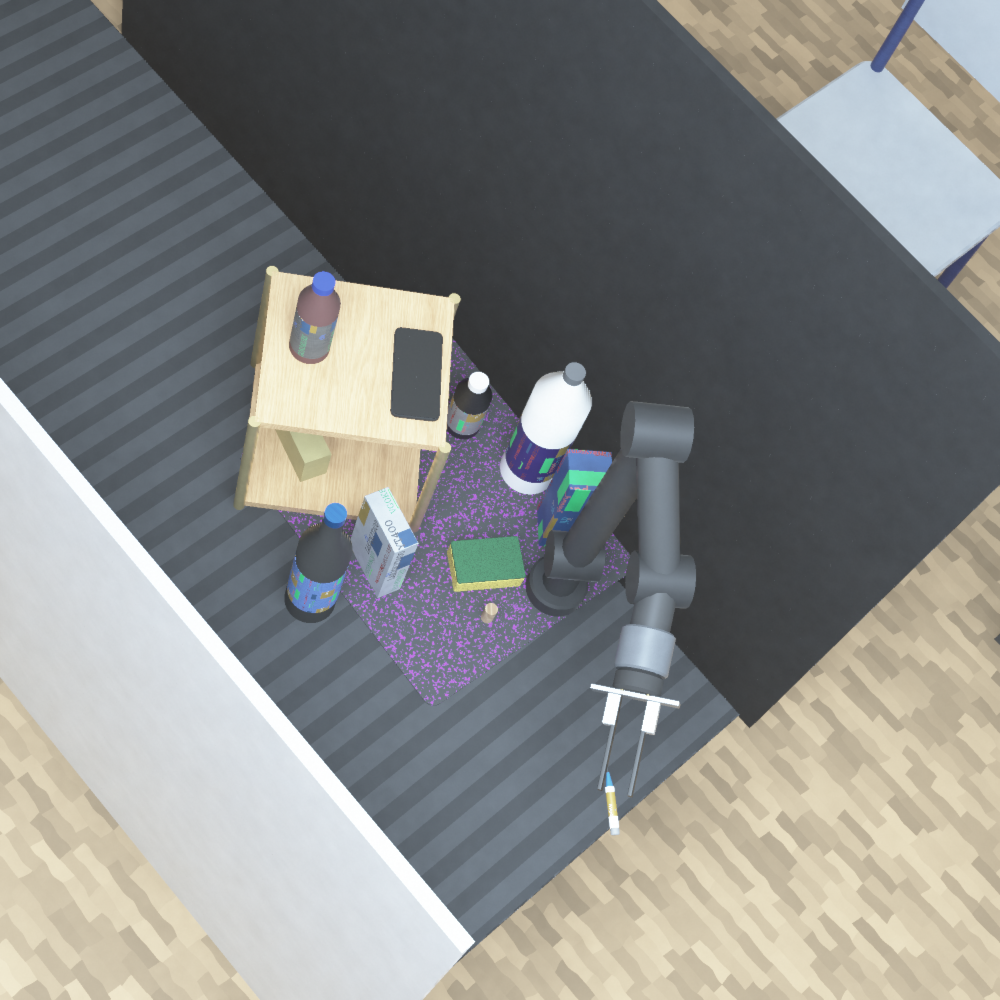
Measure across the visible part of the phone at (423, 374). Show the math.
Physical span ≈ 6.9 cm
Edges: (392, 373), (441, 375)
Apparent span = √((441 - 392)² + (375 - 373)²) = 49 px
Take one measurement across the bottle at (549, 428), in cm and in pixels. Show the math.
Physical span ≈ 8.5 cm
Edges: (522, 414), (573, 440)
Apparent span = √((573 - 522)² + (440 - 414)²) = 57 px
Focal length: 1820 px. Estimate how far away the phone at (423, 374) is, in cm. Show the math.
Distance = focal length × physical span / apparent span = 1820 × 6.9 / 49 = 256.3 cm
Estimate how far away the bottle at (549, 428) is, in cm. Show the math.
Distance = focal length × physical span / apparent span = 1820 × 8.5 / 57 = 271.4 cm
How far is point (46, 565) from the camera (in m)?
2.522
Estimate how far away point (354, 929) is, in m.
2.362
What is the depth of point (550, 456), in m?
2.719
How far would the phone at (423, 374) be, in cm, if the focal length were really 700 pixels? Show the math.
Distance = focal length × physical span / apparent span = 700 × 6.9 / 49 = 98.6 cm
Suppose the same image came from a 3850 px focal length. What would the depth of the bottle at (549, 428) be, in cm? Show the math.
Distance = focal length × physical span / apparent span = 3850 × 8.5 / 57 = 574.1 cm
